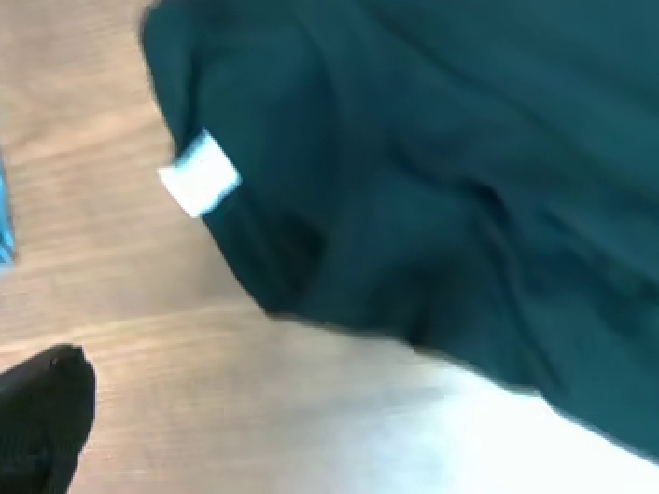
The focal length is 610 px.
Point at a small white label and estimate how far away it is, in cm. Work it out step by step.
Location: (200, 179)
Edge pixels: (181, 154), (221, 200)
Span in the image = sqrt((221 - 181)^2 + (200 - 154)^2) = 61 px
Physical span ≈ 3.4 cm
Distance = focal length * physical span / span in the image = 610 * 3.4 / 61 = 34.0 cm
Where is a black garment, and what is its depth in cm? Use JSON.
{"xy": [611, 172], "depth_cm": 32.5}
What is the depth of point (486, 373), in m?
0.34
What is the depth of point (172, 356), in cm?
35.9
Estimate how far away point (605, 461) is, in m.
0.34
